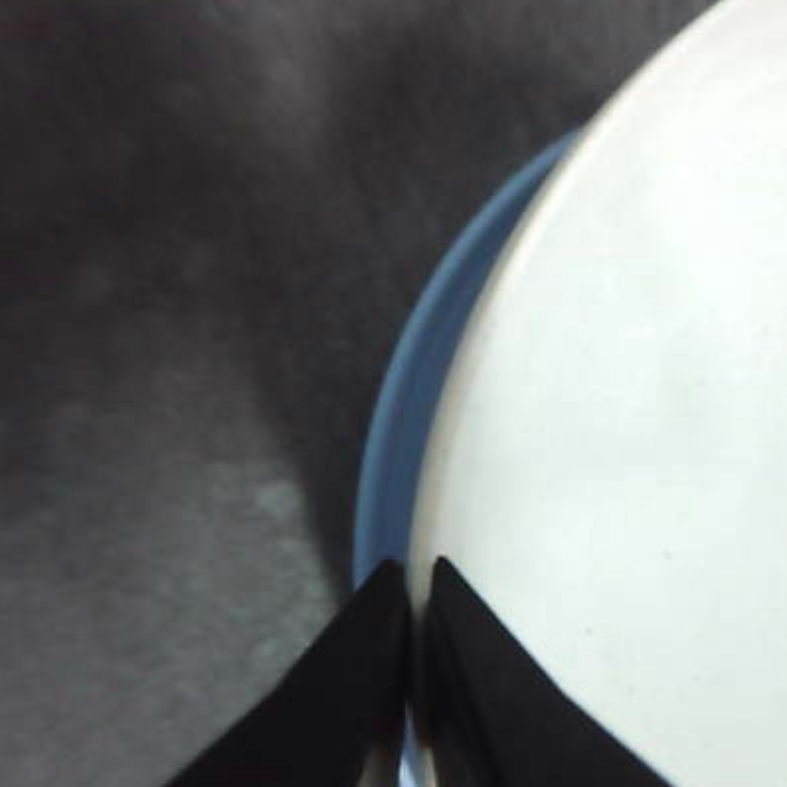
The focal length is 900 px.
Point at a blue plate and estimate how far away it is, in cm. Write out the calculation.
Pixel: (410, 394)
Opposite edges: (353, 576), (507, 182)
Size in the image = sqrt((507 - 353)^2 + (576 - 182)^2) = 423 px
Real size: about 9.0 cm
Distance from the camera = focal length * real size / size in the image = 900 * 9.0 / 423 = 19.1 cm
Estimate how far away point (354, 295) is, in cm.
19.5
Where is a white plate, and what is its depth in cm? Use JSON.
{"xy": [730, 457], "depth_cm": 14.9}
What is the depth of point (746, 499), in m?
0.15
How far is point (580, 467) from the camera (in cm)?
13.9
